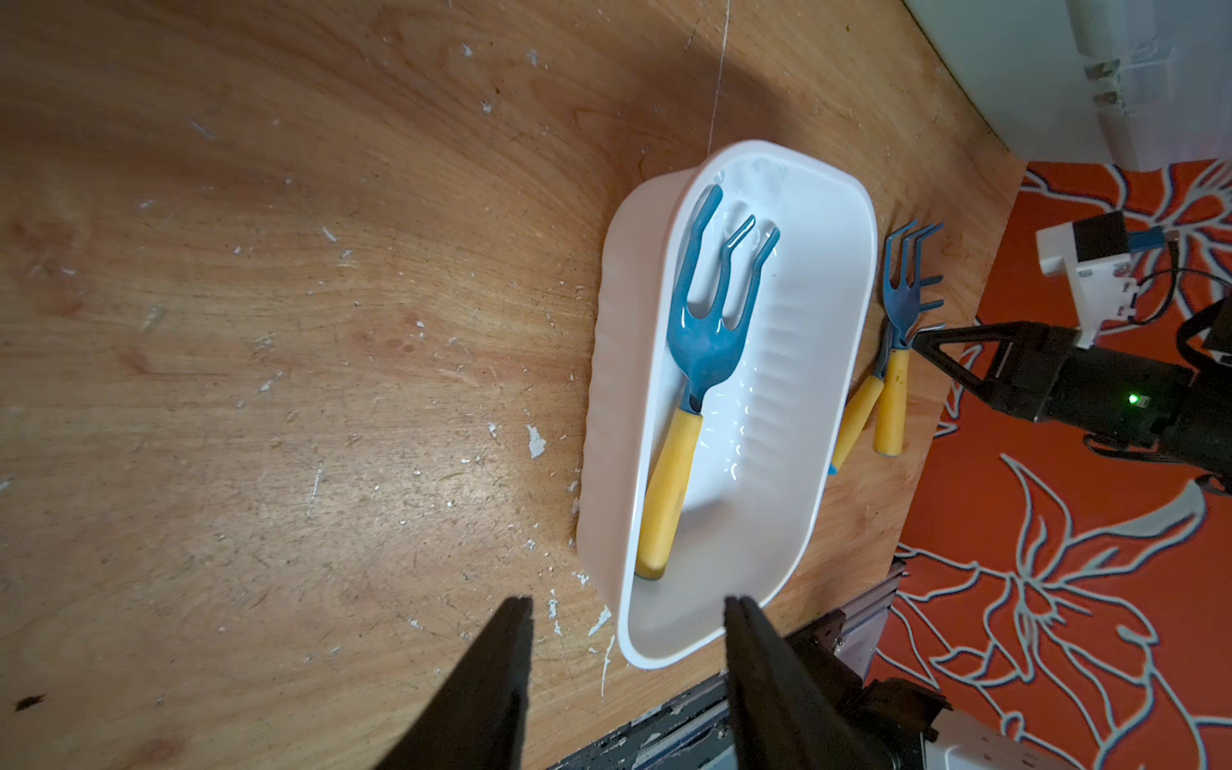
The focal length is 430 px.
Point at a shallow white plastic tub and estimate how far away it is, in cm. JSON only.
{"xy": [772, 412], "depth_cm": 30.2}
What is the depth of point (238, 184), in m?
0.135
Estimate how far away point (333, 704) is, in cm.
19.7
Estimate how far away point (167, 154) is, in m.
0.125
